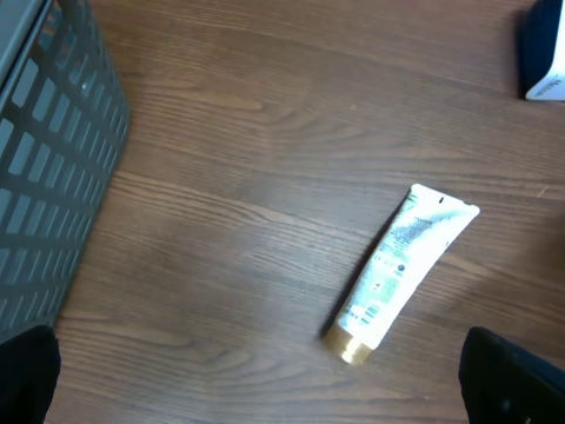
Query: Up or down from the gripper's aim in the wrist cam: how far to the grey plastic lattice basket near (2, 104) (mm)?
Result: Up: 38 millimetres.
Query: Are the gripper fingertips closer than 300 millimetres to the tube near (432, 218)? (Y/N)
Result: N.
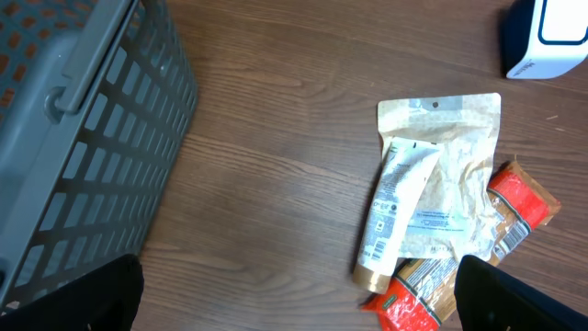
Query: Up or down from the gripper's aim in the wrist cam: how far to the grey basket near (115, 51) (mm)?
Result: Up: 55 millimetres.
